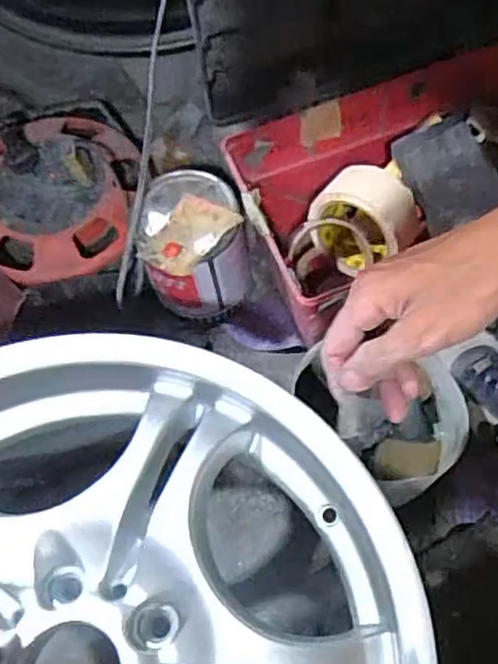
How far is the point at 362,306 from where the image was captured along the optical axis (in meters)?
0.39

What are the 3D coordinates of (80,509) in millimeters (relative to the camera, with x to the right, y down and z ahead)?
(-116, 127, 477)

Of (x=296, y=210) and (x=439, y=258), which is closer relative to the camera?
(x=439, y=258)

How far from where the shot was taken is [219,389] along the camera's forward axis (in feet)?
1.65

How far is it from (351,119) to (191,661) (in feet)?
1.69

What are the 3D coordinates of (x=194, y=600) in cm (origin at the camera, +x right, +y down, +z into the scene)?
(-3.5, 18.0, 43.9)

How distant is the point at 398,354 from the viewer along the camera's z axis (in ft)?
1.24

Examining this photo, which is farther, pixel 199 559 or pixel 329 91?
pixel 329 91

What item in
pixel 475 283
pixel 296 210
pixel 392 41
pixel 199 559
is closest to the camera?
pixel 475 283

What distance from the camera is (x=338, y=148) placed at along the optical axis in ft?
2.30

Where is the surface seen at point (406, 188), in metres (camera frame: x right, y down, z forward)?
(0.150, -0.132, 0.637)

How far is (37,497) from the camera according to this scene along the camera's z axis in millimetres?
684

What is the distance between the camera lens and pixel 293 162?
0.70 m

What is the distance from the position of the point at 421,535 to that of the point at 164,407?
28.5 cm

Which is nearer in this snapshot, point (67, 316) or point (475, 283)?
point (475, 283)

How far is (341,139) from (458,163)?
0.396ft

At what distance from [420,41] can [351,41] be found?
2.86 inches

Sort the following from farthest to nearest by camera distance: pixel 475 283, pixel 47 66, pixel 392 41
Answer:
pixel 47 66 > pixel 392 41 > pixel 475 283

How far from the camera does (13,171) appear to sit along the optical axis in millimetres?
724

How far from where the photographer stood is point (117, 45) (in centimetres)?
89.3

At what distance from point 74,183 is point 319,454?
1.332ft

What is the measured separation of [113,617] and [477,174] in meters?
0.51

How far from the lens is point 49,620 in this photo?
0.45m
